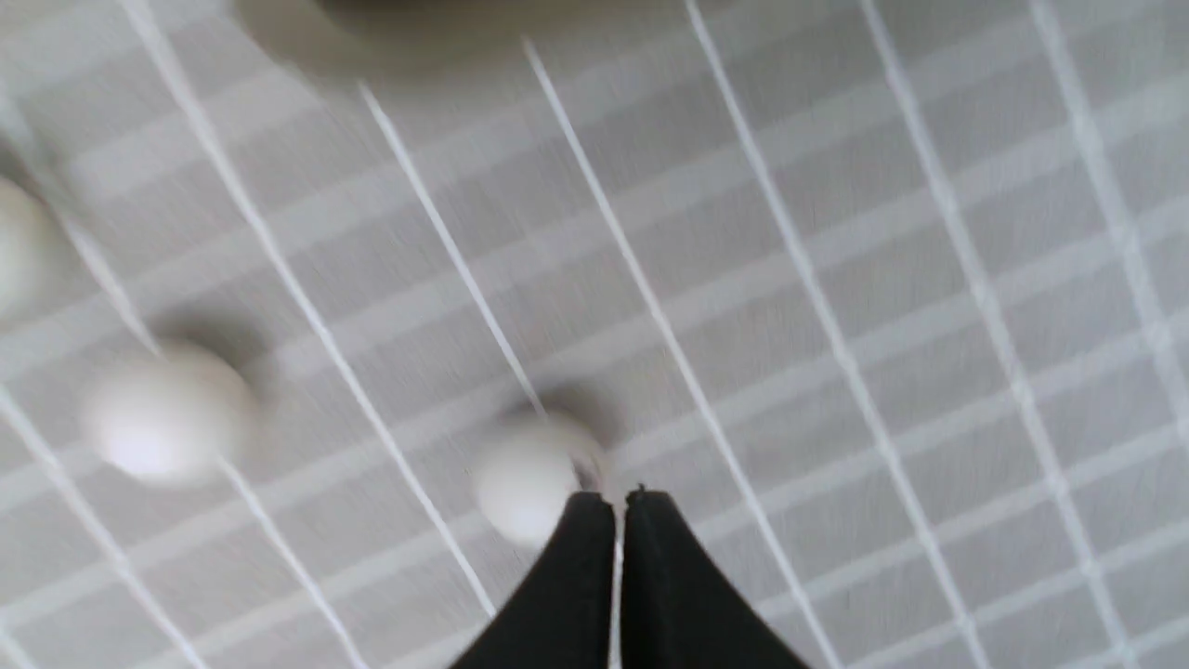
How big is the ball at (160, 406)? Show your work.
Real size ≈ 3.8 cm
Endpoints: (118, 364), (220, 466)
Apparent size = √((220 - 118)² + (466 - 364)²) = 144 px
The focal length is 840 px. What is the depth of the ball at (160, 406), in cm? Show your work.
Distance from the camera = focal length · real size / apparent size = 840 · 3.8 / 144 = 22.2 cm
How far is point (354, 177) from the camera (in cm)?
24.3
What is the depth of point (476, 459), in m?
0.264
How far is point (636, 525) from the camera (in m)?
0.103
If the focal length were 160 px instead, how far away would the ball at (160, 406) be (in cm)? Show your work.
Distance from the camera = focal length · real size / apparent size = 160 · 3.8 / 144 = 4.2 cm
